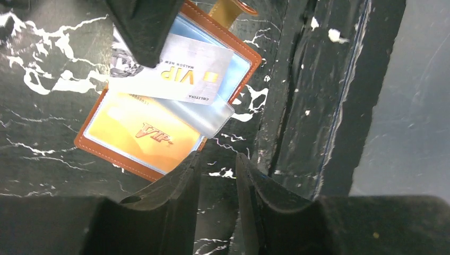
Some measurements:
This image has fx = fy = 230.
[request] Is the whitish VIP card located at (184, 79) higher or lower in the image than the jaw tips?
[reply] In the image, the whitish VIP card located at (184, 79) appears higher than the jaw tips.
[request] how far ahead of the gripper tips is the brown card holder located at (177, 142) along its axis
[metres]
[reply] 0.047 m or so.
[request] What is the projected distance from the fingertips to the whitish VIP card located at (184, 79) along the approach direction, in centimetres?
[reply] 6.3 cm along the approach axis.
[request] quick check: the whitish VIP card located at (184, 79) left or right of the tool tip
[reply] Left!
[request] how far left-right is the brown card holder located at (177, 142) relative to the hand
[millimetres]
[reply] Approximately 38 mm left.
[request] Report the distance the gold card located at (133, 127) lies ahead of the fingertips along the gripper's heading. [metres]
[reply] About 0.048 m.
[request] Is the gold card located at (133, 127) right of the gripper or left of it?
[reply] Looks like left.
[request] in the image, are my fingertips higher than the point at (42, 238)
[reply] Yes.
